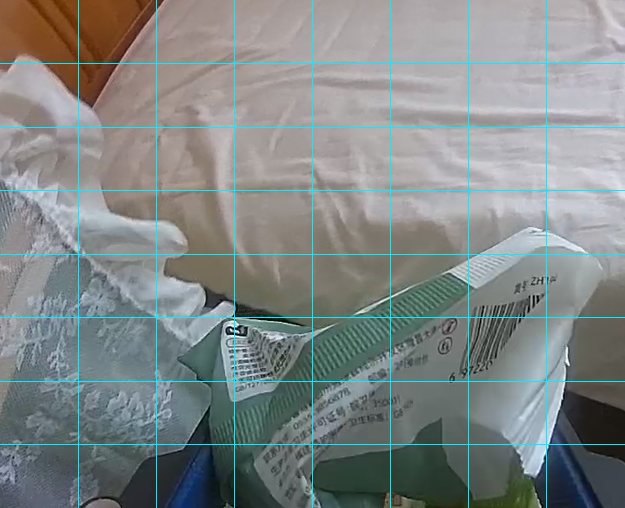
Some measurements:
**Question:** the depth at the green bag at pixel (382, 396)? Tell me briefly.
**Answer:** 91 mm, roughly.

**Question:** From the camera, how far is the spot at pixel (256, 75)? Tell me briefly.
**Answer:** The camera is 727 mm from the spot at pixel (256, 75).

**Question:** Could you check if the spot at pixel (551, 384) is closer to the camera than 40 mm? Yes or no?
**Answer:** No.

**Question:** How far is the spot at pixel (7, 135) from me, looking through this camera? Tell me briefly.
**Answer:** The depth is 318 mm.

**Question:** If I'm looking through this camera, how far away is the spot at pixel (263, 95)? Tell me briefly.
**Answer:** Depth: 700 mm.

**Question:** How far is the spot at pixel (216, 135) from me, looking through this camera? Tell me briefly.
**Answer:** I'd say 688 mm.

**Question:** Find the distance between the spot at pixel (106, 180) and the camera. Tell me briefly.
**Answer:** Approximately 725 mm.

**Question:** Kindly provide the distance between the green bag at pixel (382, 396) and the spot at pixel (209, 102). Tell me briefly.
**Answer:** About 700 mm.

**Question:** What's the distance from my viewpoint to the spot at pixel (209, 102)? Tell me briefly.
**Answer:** That's 729 mm.

